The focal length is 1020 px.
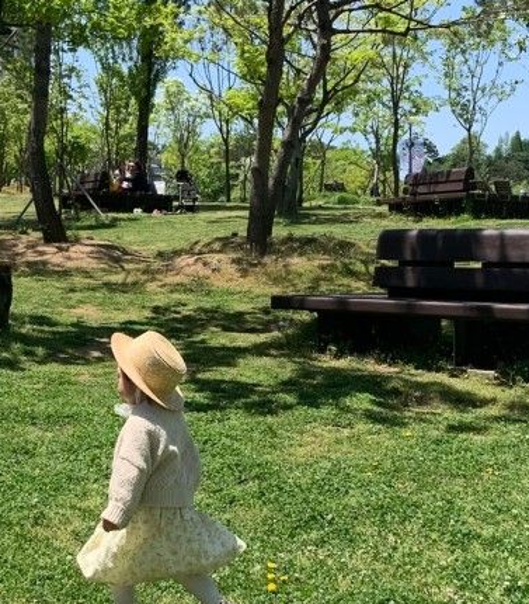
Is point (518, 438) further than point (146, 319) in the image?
No

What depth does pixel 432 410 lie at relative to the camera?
7.24 meters

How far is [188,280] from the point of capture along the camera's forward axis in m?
14.5

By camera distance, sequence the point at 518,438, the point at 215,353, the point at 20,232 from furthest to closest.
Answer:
the point at 20,232 → the point at 215,353 → the point at 518,438

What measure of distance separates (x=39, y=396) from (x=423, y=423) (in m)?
2.66

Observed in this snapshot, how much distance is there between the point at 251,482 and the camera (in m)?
5.53

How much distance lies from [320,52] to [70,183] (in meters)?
14.2

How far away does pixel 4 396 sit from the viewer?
7.17 meters

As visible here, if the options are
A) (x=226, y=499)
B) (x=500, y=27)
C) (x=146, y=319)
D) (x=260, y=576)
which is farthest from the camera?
(x=500, y=27)

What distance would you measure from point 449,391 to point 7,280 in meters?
4.37

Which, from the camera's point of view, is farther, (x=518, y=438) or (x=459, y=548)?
(x=518, y=438)

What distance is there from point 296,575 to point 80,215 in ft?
74.3

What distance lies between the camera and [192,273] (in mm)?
14820

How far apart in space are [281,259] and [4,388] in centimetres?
812

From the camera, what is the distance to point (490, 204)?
81.3ft

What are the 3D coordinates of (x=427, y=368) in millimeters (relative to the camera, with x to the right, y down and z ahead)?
(1349, 551, 8690)

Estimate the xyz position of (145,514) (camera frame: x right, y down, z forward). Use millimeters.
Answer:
(-425, 753, 3639)

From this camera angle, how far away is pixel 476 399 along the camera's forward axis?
7.58 metres

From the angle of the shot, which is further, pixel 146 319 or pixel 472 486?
pixel 146 319

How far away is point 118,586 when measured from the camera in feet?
12.1

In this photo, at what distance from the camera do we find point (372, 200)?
36581 mm

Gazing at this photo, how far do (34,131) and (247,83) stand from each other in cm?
1717

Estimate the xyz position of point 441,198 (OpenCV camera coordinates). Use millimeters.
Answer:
(4202, -2474, 24692)
